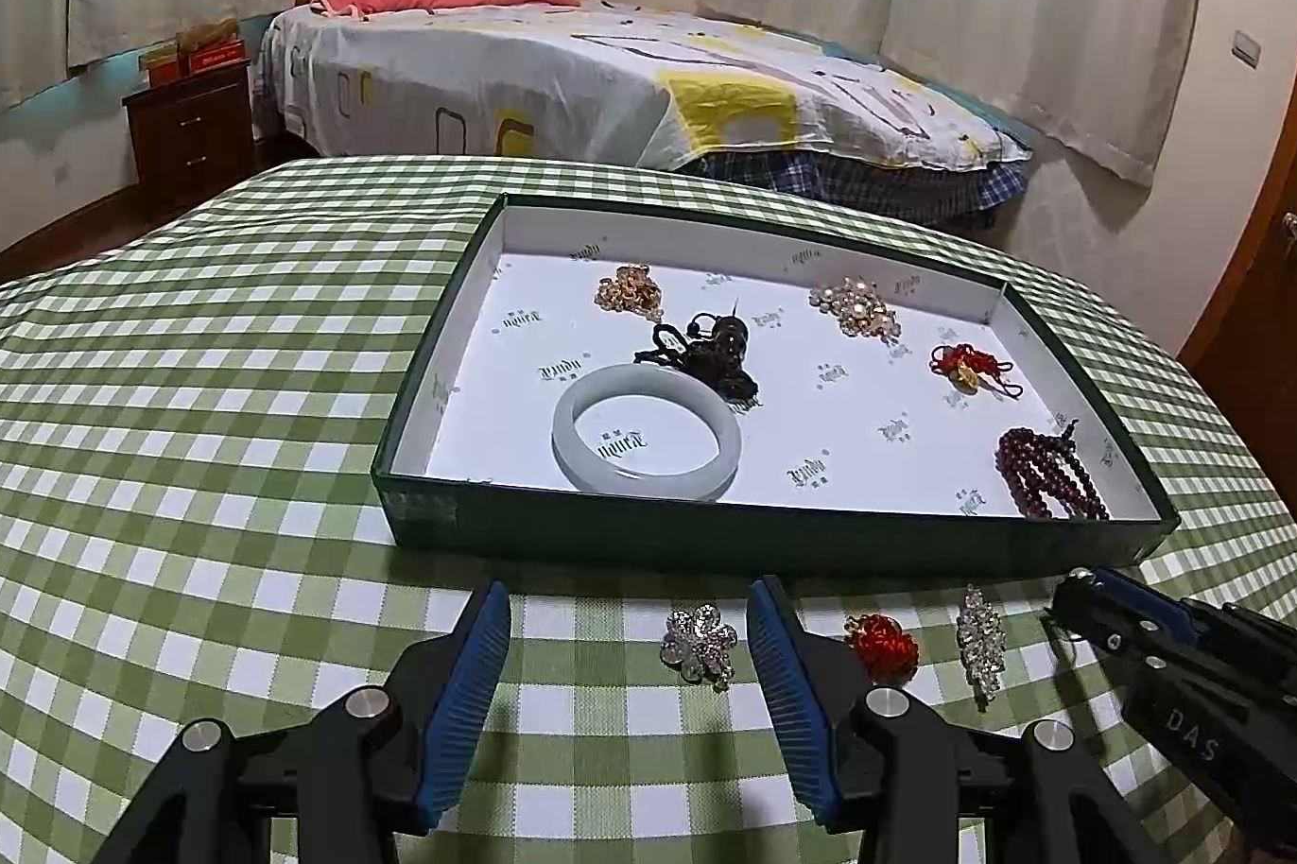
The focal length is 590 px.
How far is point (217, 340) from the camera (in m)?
0.235
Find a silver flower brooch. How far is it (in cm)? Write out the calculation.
Pixel: (700, 644)
Opposite edges: (663, 634), (732, 652)
Apparent size = √((732 − 663)² + (652 − 634)²) = 71 px
Real size ≈ 2.0 cm
Distance = focal length × real size / apparent size = 590 × 2.0 / 71 = 16.6 cm
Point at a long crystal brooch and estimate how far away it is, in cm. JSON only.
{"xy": [982, 641], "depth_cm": 16.5}
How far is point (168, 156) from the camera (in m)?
1.309
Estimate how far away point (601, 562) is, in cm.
17.6
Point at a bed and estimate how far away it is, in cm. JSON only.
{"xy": [583, 73], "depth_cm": 54.2}
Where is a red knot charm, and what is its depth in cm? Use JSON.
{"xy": [883, 644], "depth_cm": 15.3}
